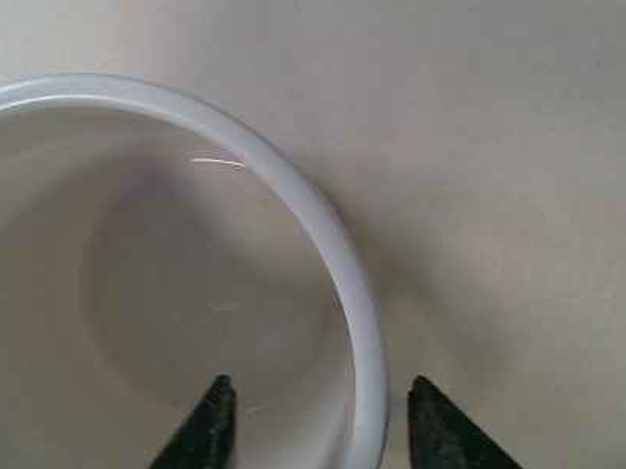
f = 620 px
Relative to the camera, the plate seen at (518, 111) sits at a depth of 170 millimeters.
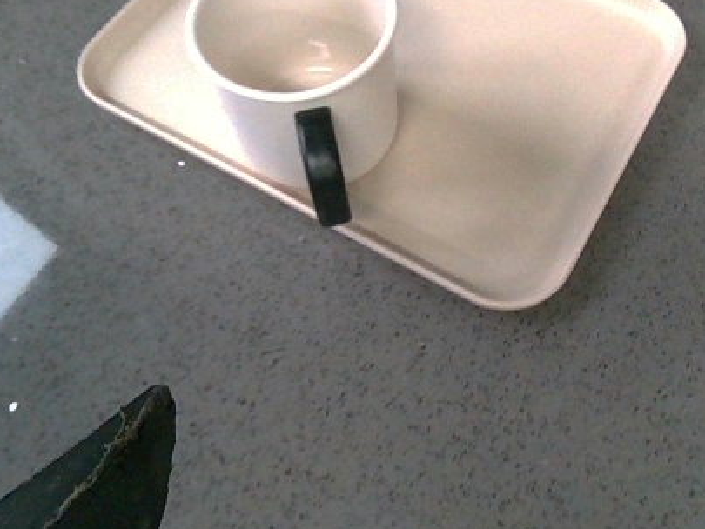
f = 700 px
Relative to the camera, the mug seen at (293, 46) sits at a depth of 380 millimeters.
